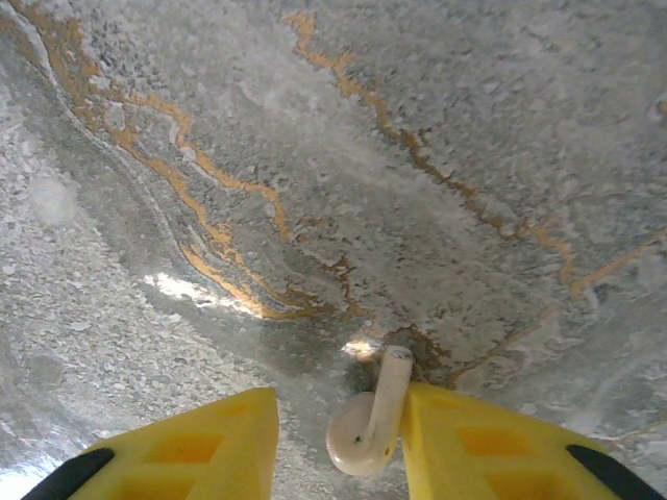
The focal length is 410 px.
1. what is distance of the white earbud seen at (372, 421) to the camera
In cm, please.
Close to 9.1 centimeters.
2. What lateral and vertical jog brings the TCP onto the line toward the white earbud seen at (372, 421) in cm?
Needs 0.7 centimeters to the right and 0.2 centimeters down to point at the white earbud seen at (372, 421).
